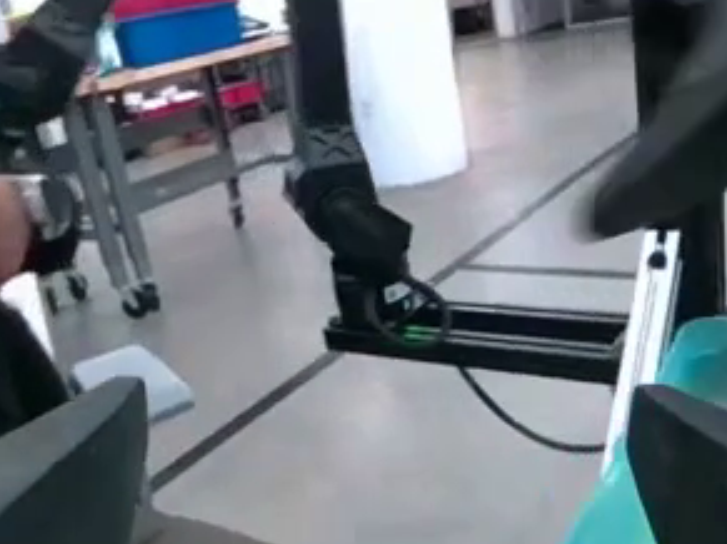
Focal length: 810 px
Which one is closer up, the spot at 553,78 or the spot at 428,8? The nearer one is the spot at 428,8.
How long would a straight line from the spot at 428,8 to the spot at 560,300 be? Roughly 2.03 meters in a straight line.
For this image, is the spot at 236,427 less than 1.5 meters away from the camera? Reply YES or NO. NO
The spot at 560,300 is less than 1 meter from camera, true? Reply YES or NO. NO
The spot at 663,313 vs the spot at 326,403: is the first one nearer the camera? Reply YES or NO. YES
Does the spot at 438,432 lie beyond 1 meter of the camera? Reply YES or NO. YES
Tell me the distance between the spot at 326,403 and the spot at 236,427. They're about 0.26 meters apart.
